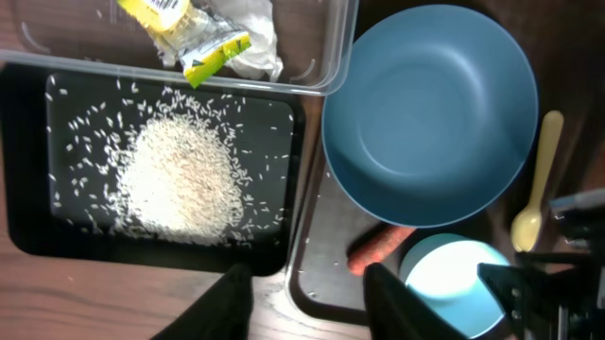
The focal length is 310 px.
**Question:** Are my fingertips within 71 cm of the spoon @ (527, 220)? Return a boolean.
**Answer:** True

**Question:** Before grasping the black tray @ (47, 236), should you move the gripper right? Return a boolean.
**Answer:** False

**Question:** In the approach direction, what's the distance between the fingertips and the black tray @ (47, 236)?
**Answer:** 18.6 cm

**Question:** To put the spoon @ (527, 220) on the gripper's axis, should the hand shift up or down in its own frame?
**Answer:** Down

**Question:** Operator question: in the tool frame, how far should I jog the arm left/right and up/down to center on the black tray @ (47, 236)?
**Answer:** Left 27.1 cm, down 13.2 cm

